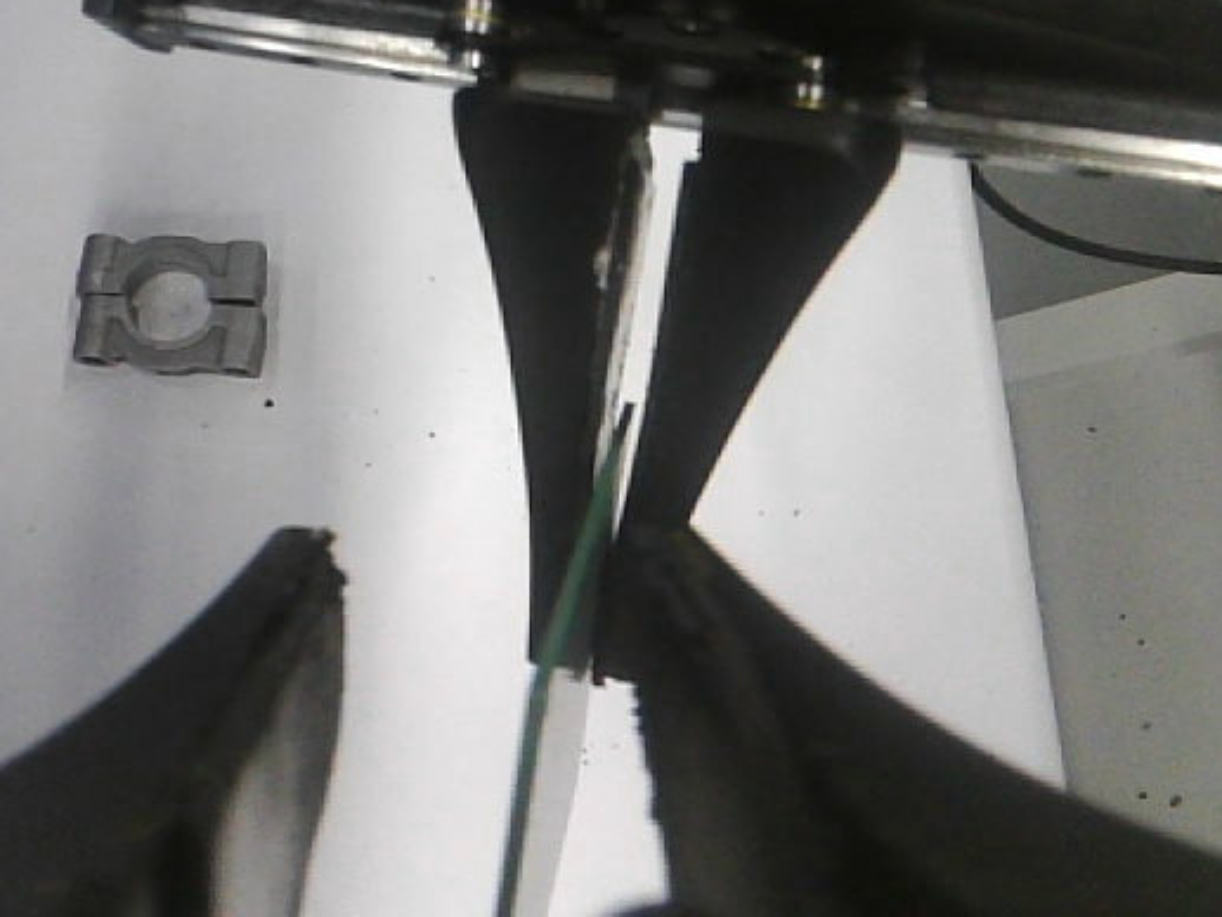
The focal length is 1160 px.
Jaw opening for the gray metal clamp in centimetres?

5.2 cm

